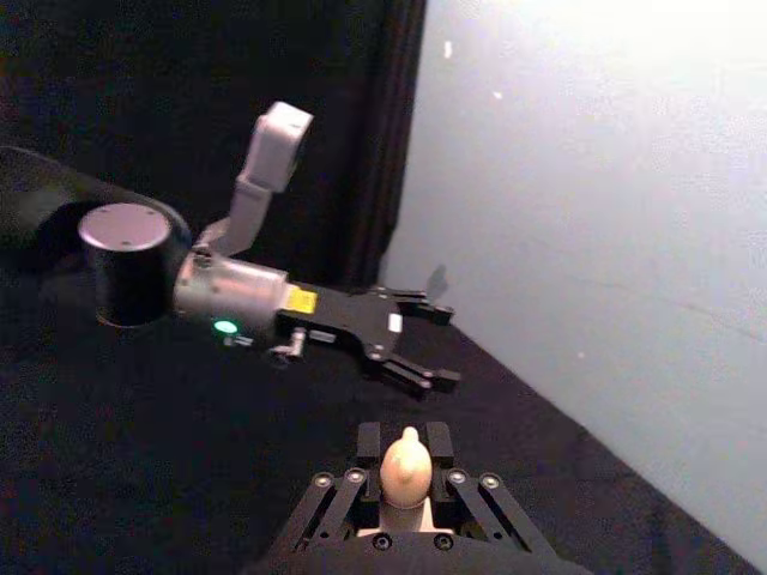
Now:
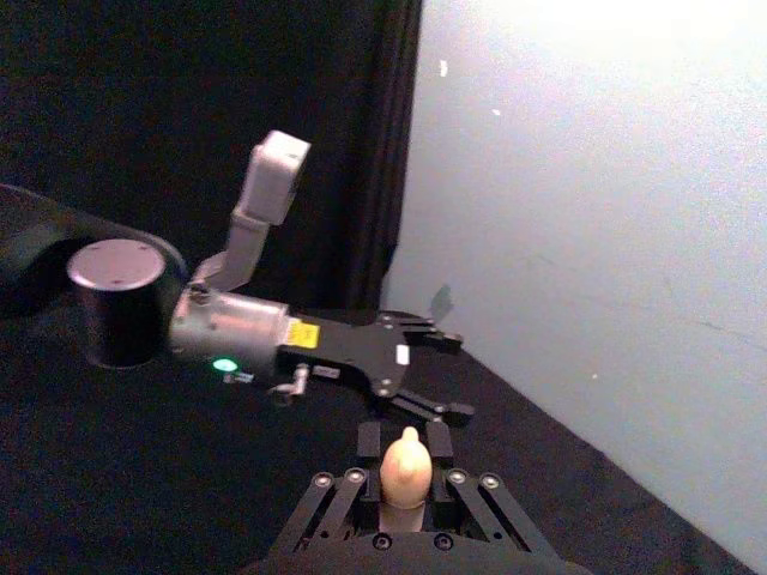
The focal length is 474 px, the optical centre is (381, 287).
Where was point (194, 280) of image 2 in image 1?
[198, 244]
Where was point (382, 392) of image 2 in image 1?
[375, 356]
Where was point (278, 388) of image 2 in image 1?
[276, 349]
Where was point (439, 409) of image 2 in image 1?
[427, 374]
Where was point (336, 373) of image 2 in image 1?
[331, 337]
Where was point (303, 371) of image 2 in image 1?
[300, 335]
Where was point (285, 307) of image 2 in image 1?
[285, 274]
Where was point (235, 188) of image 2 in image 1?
[238, 165]
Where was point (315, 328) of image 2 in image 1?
[313, 295]
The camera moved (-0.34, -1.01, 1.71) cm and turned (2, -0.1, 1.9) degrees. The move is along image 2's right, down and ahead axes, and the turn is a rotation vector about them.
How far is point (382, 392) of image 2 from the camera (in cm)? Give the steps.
In image 1: (375, 356)
Lens distortion: small
With the camera's turn undone = (375, 356) rotated by (-2, 0.1, -1.9) degrees = (378, 373)
Parallax in y = 373 - 392 = -19 px
Pixels from centre = 373 - 287 = 86 px
Depth = (focal length · move down - pixels from centre · move ahead) / parallax = (474 · (-1.01) - 86 · 1.71) / (-19) = (-478.74 - 147.06) / (-19) = -625.8 / (-19) = 32.9 cm
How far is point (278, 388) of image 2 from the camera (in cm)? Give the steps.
In image 1: (276, 349)
Lens distortion: small
With the camera's turn undone = (276, 349) rotated by (-2, 0.1, -1.9) degrees = (279, 369)
Parallax in y = 369 - 388 = -19 px
Pixels from centre = 369 - 287 = 82 px
Depth = (focal length · move down - pixels from centre · move ahead) / parallax = (474 · (-1.01) - 82 · 1.71) / (-19) = (-478.74 - 140.22) / (-19) = -618.96 / (-19) = 32.6 cm
